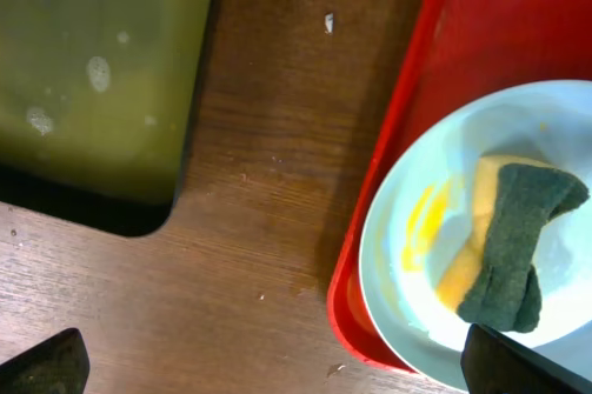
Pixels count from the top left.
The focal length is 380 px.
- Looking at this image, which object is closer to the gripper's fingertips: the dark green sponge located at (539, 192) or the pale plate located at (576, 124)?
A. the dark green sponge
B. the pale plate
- A
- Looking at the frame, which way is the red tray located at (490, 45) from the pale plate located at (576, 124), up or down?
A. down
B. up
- B
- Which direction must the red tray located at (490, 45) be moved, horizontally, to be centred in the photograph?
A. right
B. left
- B
